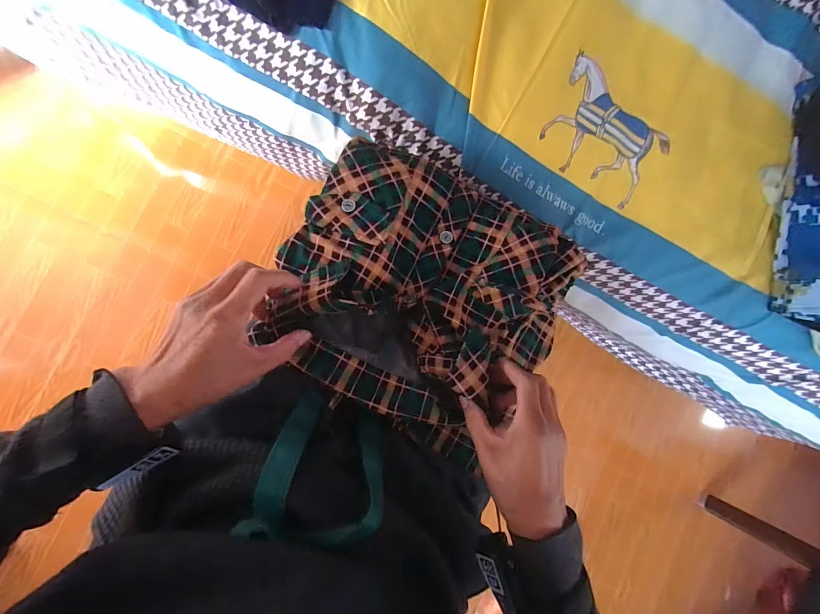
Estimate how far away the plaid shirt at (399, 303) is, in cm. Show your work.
Edge pixels: (305, 205), (548, 354)
Actual size ~ 30.2 cm
Size in pixels = sqrt((548 - 305)**2 + (354 - 205)**2) = 285 px
Focal length ~ 370 px
Depth = focal length * actual size / size in pixels = 370 * 30.2 / 285 = 39.2 cm
